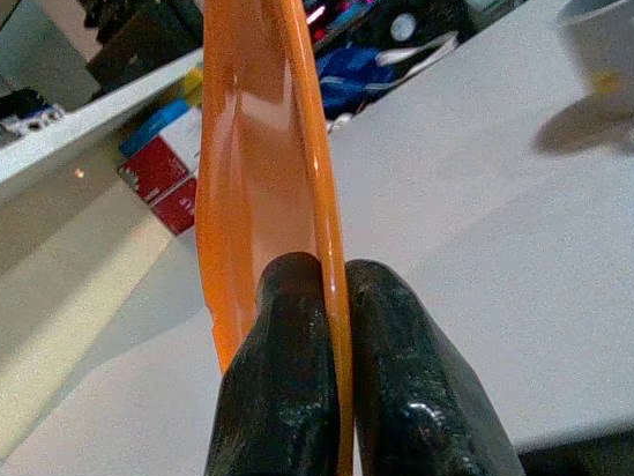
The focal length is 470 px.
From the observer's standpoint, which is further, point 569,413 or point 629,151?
point 629,151

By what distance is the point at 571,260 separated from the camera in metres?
0.242

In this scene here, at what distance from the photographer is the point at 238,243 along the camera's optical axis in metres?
0.183

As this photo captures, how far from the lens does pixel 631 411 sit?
16.9 centimetres

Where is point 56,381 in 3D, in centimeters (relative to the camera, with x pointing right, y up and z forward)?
(-39.2, -21.6, 68.1)

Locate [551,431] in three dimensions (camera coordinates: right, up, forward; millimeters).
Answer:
(90, -74, 182)

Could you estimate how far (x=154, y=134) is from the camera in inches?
36.48

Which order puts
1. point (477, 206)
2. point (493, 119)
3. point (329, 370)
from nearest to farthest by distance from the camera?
point (329, 370), point (477, 206), point (493, 119)

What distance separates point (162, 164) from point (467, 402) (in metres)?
0.947

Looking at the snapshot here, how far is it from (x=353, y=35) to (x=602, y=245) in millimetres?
818

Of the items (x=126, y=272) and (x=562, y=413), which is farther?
(x=126, y=272)

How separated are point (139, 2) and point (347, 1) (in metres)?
0.479

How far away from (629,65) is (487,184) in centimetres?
10.9

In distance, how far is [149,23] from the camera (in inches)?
39.66

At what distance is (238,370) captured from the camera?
6.3 cm

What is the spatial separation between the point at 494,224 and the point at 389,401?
273 mm

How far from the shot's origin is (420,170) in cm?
45.6

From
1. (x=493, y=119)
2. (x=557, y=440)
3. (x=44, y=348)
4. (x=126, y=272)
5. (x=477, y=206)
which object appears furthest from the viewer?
(x=126, y=272)

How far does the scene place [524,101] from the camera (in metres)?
0.423

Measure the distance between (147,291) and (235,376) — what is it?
79.0 cm

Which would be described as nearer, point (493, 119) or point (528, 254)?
point (528, 254)

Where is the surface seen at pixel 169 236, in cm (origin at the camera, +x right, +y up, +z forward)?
(-31.9, 0.4, 99.6)

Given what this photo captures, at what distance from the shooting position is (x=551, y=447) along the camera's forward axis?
0.175 metres
